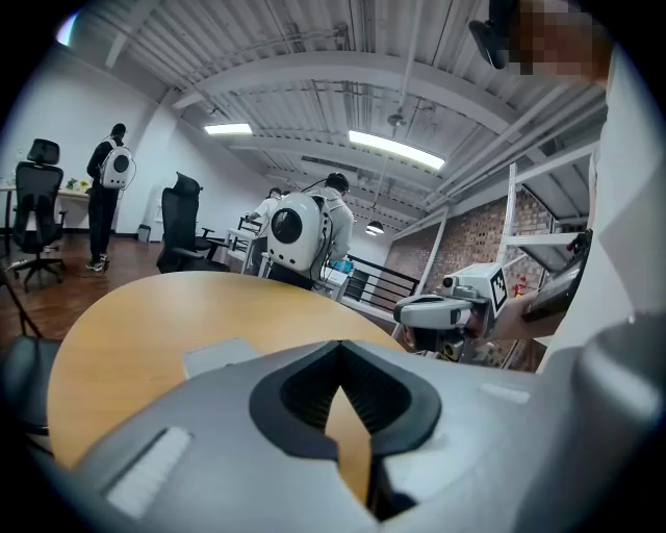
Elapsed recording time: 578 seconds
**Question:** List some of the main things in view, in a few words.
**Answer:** Table, office chairs, people, white backpacks, ceiling lights

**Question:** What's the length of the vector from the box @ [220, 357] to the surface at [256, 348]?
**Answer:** 7.0 centimetres

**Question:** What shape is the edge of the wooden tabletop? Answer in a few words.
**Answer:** Rounded

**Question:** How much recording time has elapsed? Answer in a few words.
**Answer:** 578 seconds

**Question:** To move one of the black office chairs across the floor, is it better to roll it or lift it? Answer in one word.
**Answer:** Roll

